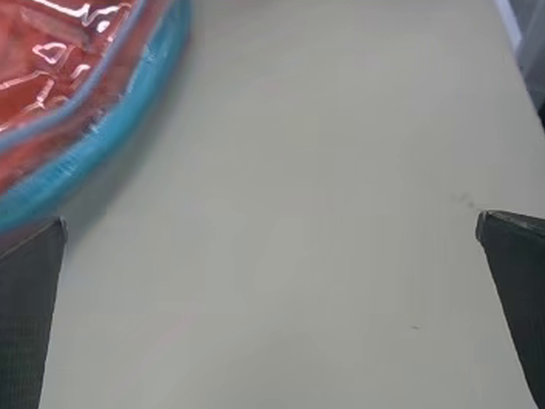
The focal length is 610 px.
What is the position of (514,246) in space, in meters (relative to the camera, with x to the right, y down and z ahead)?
(0.036, 0.006, 0.095)

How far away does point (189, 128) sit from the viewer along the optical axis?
21.6 cm

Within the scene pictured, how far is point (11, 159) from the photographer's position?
0.526ft

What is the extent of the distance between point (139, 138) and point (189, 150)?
18mm

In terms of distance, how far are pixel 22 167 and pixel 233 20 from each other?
5.62 inches

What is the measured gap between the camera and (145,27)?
217 mm

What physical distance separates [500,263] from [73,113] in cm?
12.9

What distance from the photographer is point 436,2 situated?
314mm

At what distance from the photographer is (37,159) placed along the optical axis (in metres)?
0.167

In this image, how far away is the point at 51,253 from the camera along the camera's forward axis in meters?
0.089

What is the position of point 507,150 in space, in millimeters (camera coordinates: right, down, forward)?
(85, -20, 233)

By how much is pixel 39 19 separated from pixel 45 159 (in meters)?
0.074

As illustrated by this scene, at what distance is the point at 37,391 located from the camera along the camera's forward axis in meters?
0.082

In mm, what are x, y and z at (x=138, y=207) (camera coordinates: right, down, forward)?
(-42, 1, 186)

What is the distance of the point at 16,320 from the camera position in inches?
2.90

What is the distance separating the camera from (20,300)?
0.250 feet
